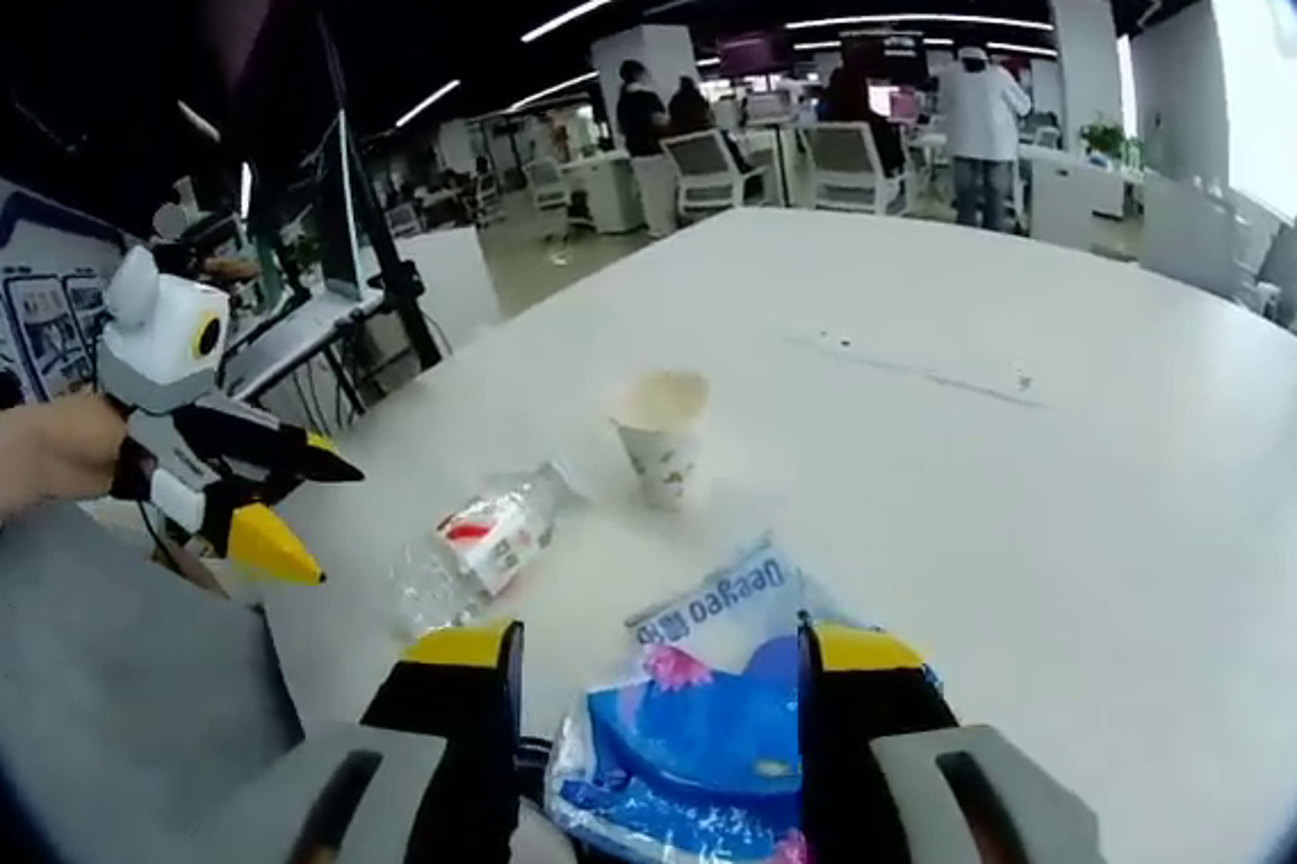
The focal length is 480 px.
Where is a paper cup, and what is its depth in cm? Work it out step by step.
Position in the image: (662, 409)
Opposite edges: (649, 503), (665, 371)
Size in pixels = sqrt((665 - 649)^2 + (503 - 371)^2) = 133 px
True size ≈ 9.5 cm
Distance = focal length * true size / size in pixels = 480 * 9.5 / 133 = 34.3 cm
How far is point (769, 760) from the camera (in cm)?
15.5
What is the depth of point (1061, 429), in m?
0.31
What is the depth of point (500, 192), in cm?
525.4
